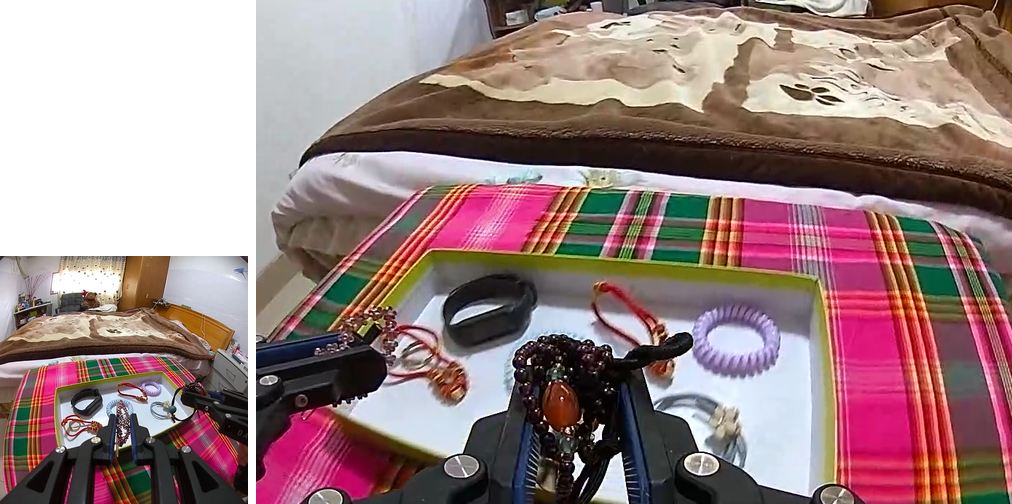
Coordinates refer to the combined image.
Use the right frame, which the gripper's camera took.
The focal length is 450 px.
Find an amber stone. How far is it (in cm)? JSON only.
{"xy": [561, 410], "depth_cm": 10.4}
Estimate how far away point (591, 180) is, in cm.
54.2
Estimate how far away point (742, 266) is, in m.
0.309
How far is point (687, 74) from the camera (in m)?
0.862
